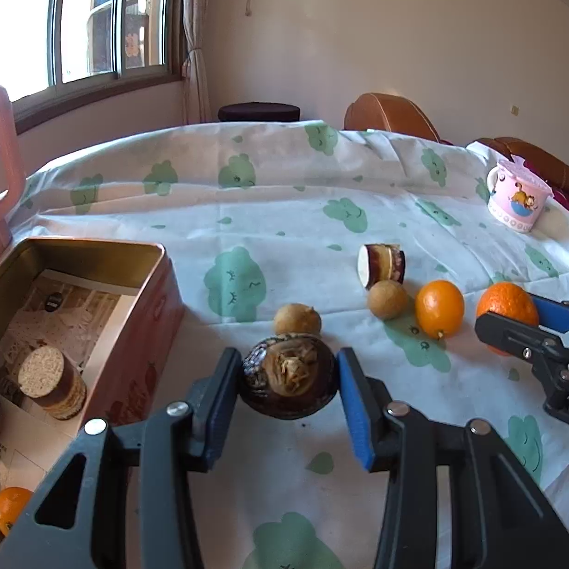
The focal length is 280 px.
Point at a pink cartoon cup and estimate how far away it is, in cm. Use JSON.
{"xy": [518, 192], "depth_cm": 28.4}
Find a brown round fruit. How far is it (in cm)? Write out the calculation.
Pixel: (387, 296)
Edges: (376, 282), (396, 316)
Size in the image = √((396 - 376)² + (316 - 282)²) = 39 px
Physical size ≈ 2.6 cm
Distance = focal length × physical size / size in the image = 280 × 2.6 / 39 = 18.7 cm
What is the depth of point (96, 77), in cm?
92.1
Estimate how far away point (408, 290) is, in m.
0.204
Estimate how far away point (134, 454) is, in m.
0.061
